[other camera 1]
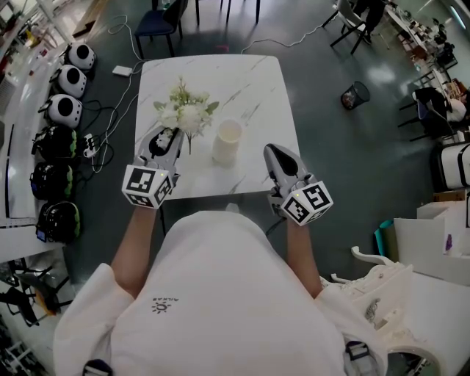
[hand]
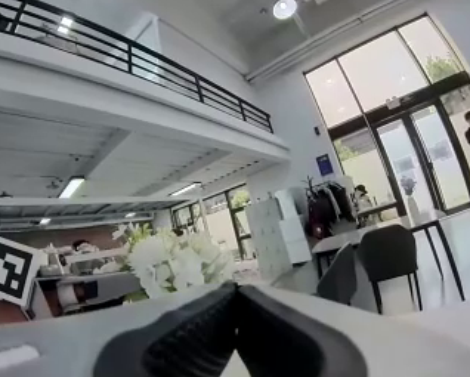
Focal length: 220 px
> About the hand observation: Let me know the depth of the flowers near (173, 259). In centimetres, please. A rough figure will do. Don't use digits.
twenty-five centimetres
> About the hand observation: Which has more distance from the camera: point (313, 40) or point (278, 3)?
point (313, 40)
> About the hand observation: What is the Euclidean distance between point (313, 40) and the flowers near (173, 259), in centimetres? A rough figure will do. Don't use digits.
five hundred sixty-one centimetres
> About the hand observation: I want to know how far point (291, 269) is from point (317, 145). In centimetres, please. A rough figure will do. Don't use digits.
two hundred eighty centimetres
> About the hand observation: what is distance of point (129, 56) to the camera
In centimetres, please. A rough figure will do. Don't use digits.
two hundred forty-six centimetres
